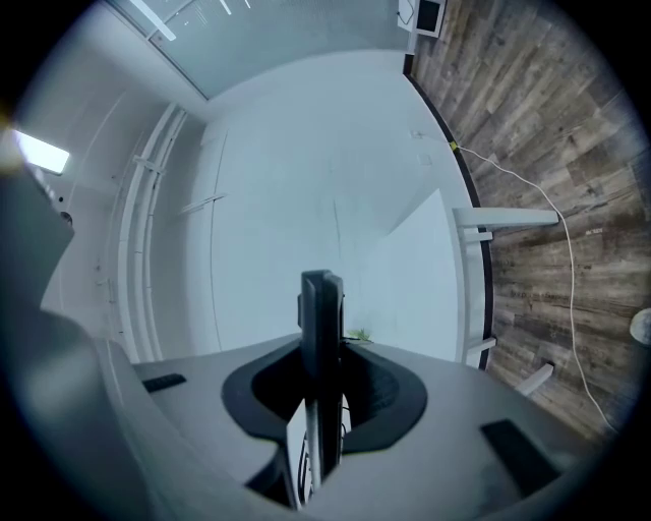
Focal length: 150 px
Could you estimate how far the surface at (450,273) is from the camera?
Options: 126.6 cm | 82.5 cm | 53.8 cm | 35.1 cm
-> 35.1 cm
Could you estimate how far the surface at (346,153) is from the camera?
Options: 110.4 cm | 176.5 cm
-> 110.4 cm
Could you estimate how far the surface at (233,267) is from the camera?
Options: 188.8 cm | 294.0 cm | 121.2 cm | 77.9 cm
-> 121.2 cm
Could you estimate how far the surface at (397,140) is from the camera?
Options: 69.5 cm | 103.8 cm
-> 103.8 cm
Could you estimate how far the surface at (388,165) is from the camera?
Options: 103.8 cm | 481.3 cm | 223.5 cm
-> 103.8 cm
